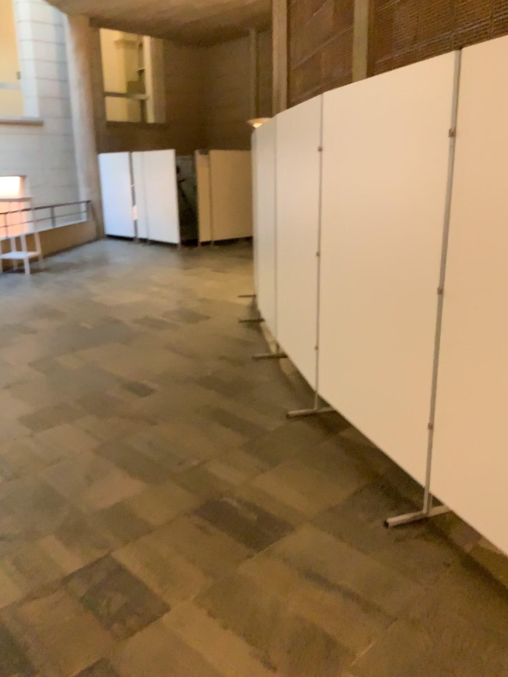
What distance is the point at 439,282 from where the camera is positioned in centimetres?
226

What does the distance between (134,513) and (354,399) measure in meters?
1.32

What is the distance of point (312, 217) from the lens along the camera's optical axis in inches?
142

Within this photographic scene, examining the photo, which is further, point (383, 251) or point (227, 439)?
point (227, 439)

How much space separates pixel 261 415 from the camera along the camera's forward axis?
145 inches

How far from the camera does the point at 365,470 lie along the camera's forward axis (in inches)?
117

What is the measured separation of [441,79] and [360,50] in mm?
1322

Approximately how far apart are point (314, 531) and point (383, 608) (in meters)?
0.49

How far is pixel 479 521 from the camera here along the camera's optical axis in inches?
87.8

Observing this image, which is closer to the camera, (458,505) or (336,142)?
(458,505)

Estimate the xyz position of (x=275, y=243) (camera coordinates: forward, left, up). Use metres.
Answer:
(4.22, -0.17, 0.65)

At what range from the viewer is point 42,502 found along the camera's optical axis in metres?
2.73

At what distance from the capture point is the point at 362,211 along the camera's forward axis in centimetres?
284

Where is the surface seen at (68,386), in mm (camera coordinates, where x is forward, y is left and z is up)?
(4188, 1362, -407)

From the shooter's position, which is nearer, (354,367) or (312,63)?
(354,367)

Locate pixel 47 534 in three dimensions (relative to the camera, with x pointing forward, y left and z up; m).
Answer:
(2.49, 0.90, -0.89)

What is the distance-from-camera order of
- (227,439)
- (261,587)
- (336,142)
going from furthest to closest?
1. (227,439)
2. (336,142)
3. (261,587)

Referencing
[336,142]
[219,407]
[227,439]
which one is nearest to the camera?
[336,142]

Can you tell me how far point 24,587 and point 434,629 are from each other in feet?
4.99

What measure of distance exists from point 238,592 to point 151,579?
0.35 metres

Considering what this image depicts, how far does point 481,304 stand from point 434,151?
0.64 metres

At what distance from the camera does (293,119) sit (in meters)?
3.79

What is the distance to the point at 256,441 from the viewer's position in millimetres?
3309
